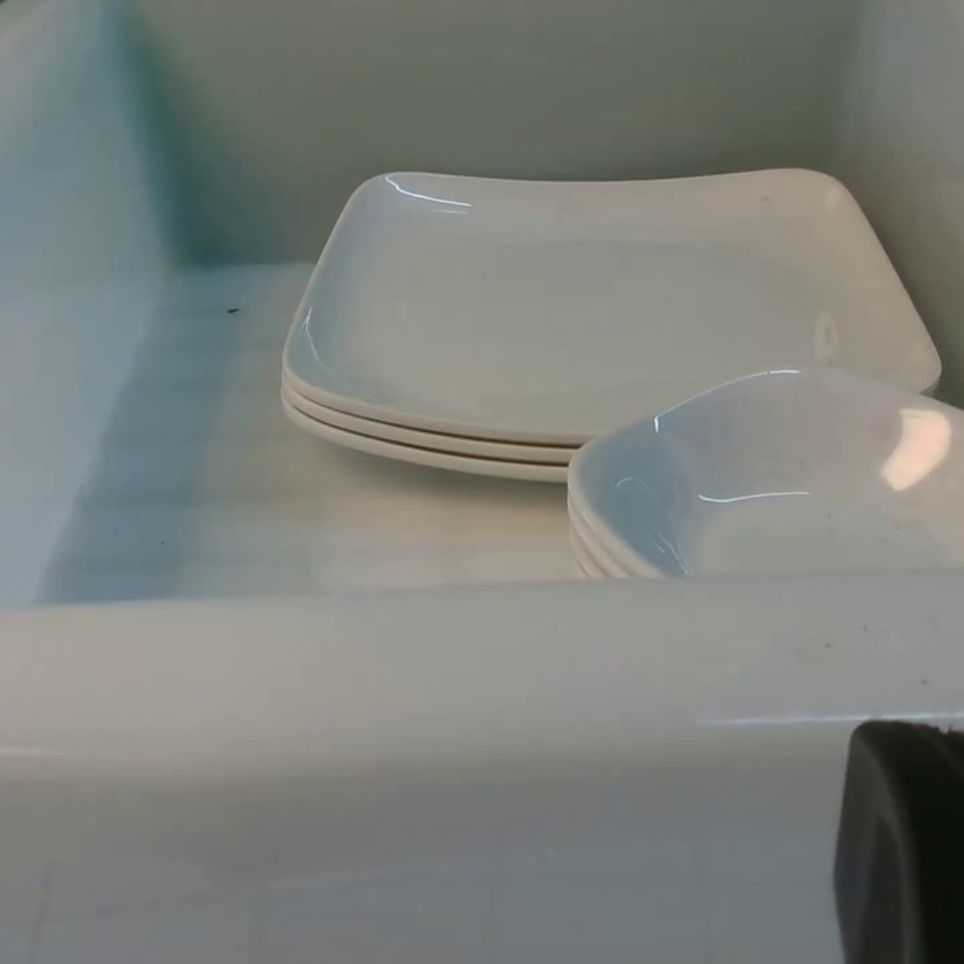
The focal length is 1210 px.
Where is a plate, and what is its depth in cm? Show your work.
Location: (526, 309)
Edge pixels: (297, 311), (913, 305)
Size in the image = sqrt((913 - 297)^2 + (311 - 305)^2) = 616 px
Physical size: about 23.5 cm
Depth = focal length * physical size / size in the image = 1210 * 23.5 / 616 = 46.2 cm
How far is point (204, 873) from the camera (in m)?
0.146
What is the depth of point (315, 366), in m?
0.426
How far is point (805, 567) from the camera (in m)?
0.331
